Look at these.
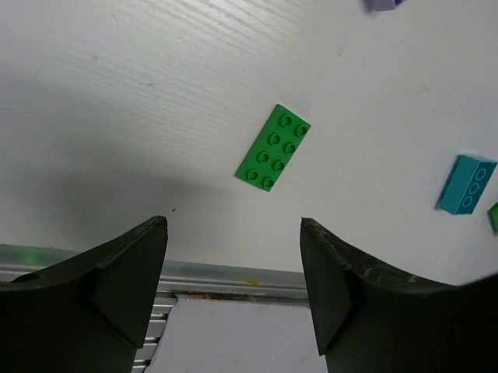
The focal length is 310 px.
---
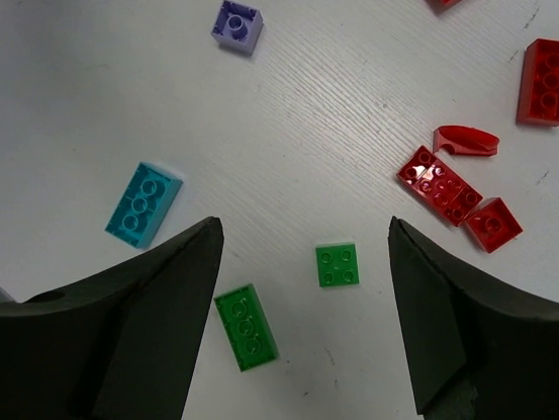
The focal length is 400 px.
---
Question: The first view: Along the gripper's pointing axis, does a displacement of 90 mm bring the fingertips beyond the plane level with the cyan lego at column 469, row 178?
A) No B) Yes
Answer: A

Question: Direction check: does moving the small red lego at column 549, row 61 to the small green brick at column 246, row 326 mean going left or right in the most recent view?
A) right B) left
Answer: B

